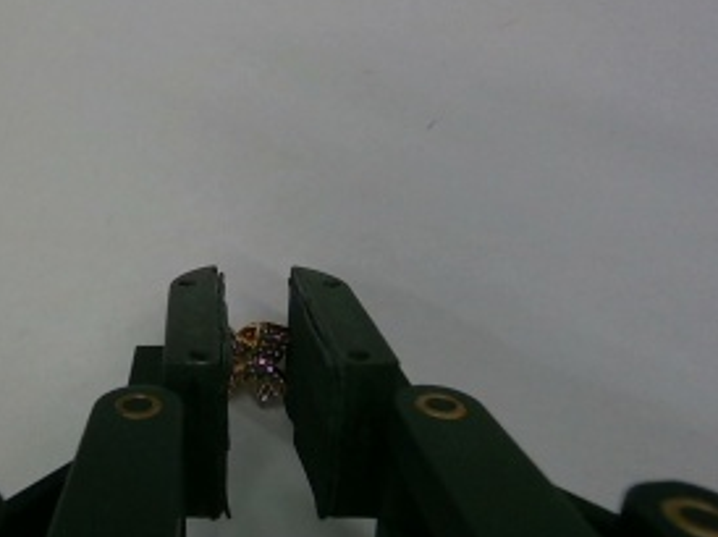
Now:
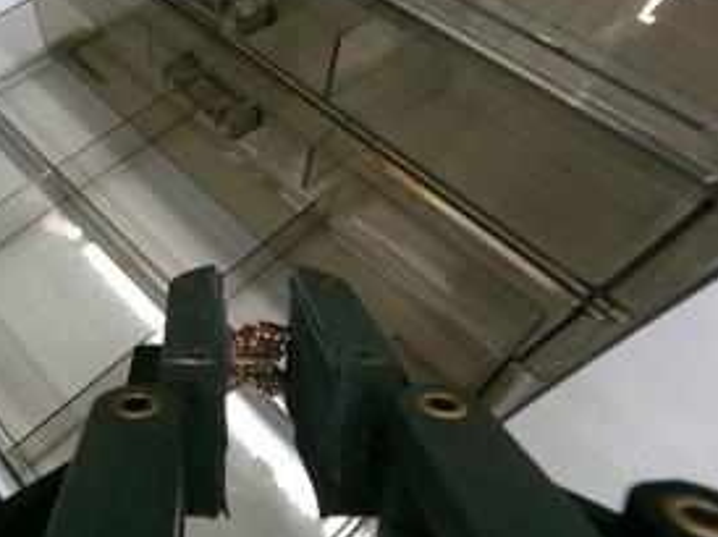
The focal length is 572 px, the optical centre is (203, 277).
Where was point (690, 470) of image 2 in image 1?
out of view
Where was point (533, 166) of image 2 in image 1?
out of view
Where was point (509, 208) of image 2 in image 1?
out of view
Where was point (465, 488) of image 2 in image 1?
on the gripper
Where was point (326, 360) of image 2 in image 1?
on the gripper
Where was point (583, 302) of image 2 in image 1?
out of view
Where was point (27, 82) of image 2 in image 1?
out of view
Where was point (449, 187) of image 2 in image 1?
out of view
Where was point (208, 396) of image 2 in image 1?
on the gripper
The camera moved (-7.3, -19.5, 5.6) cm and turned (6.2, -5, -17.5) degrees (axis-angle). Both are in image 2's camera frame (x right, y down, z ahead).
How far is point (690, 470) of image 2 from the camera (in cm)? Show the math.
Same point in image 1: out of view, so can't triangulate
Depth ≈ 16.0 cm
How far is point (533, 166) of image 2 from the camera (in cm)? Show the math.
Same point in image 1: out of view, so can't triangulate
Depth ≈ 10.4 cm
